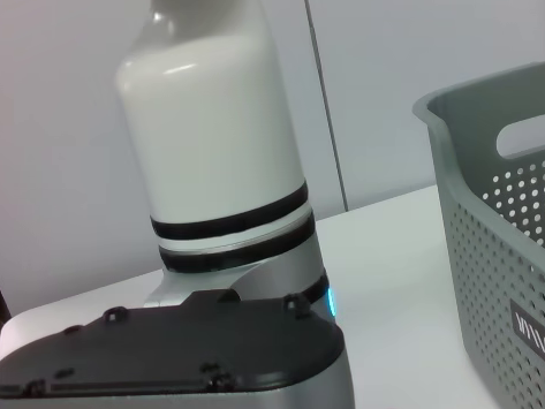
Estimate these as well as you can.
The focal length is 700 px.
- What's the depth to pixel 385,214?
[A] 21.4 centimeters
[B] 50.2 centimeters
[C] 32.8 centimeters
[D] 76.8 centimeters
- [D]
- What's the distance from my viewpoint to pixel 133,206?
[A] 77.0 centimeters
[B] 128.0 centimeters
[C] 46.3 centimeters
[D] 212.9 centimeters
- [A]
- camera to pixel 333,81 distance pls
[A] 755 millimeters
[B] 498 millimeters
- [A]
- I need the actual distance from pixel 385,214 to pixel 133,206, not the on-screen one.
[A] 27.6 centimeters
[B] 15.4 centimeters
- [A]
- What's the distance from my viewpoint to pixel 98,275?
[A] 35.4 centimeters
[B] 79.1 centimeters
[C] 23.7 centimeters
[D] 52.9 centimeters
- [B]
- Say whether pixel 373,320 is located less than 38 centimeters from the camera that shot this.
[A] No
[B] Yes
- [A]
